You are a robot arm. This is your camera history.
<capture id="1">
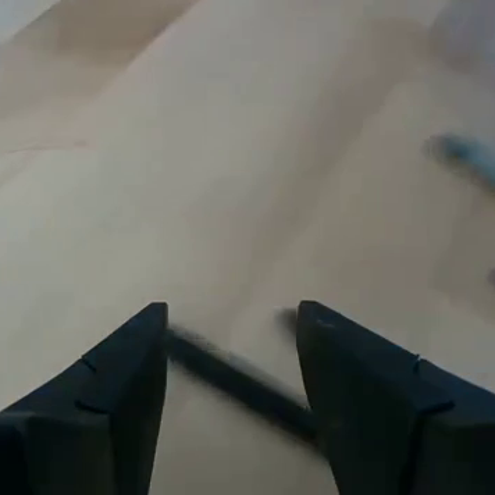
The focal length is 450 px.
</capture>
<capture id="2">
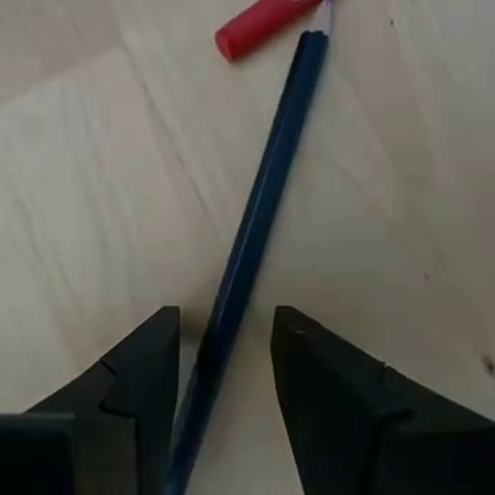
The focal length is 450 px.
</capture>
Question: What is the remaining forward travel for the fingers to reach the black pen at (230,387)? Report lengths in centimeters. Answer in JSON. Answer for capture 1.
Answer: {"answer_cm": 1.6}

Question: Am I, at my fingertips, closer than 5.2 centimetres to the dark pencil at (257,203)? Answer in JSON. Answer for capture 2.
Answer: {"answer": true}

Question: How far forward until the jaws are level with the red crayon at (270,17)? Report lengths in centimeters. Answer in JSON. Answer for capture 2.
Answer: {"answer_cm": 2.4}

